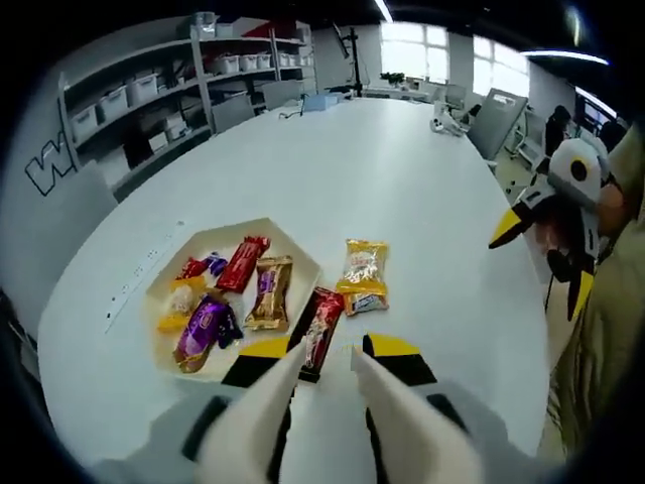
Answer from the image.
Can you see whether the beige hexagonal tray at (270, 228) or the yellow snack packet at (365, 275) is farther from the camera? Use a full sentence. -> Checking the beige hexagonal tray at (270, 228) against the yellow snack packet at (365, 275), the farther from the camera turns out to be the beige hexagonal tray.
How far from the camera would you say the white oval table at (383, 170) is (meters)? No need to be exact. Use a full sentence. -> The white oval table at (383, 170) has a depth from the camera of 0.39 meters.
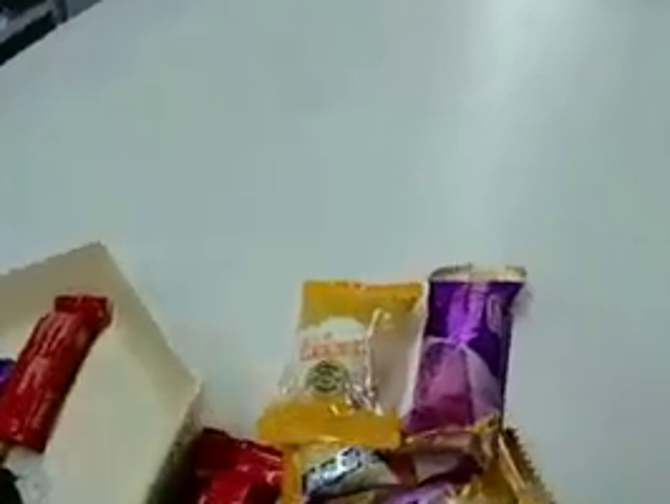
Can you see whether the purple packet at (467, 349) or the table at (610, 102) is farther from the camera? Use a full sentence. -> Checking the purple packet at (467, 349) against the table at (610, 102), the farther from the camera turns out to be the table.
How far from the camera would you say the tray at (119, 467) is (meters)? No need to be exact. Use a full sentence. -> The tray at (119, 467) has a depth from the camera of 0.17 meters.
